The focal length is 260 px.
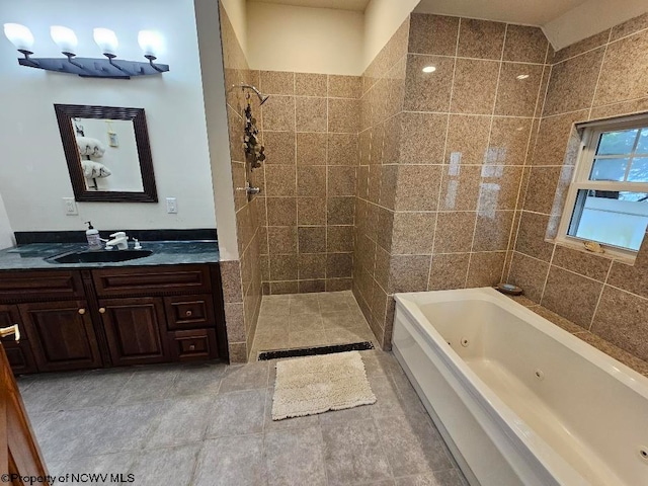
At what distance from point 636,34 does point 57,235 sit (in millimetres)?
3812

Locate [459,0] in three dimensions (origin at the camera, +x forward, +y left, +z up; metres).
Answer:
(1.35, -0.71, 1.27)

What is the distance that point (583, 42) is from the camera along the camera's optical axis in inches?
58.6

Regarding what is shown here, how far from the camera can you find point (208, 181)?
6.78 feet

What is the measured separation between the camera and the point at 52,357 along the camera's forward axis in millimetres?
1686

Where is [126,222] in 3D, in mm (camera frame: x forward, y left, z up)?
(2057, 1584, 166)

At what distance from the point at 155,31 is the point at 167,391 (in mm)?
2412

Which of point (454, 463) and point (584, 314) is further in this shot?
point (584, 314)

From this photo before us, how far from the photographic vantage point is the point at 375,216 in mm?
2158

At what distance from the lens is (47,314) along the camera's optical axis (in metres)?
1.61

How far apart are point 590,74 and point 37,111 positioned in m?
3.52

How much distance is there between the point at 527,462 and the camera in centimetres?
90

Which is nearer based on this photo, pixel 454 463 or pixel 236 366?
pixel 454 463

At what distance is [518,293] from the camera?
192 cm

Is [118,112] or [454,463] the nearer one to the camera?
[454,463]

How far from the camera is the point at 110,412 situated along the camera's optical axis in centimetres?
151

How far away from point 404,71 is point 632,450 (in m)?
2.16

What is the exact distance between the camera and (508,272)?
2033 mm

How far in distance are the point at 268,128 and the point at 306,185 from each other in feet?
2.09

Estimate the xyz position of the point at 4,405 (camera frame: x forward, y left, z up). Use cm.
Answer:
(59, 73, -37)

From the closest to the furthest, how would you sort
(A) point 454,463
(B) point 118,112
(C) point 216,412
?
1. (A) point 454,463
2. (C) point 216,412
3. (B) point 118,112

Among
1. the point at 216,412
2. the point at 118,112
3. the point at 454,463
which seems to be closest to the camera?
the point at 454,463

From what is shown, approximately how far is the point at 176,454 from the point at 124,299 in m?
0.96
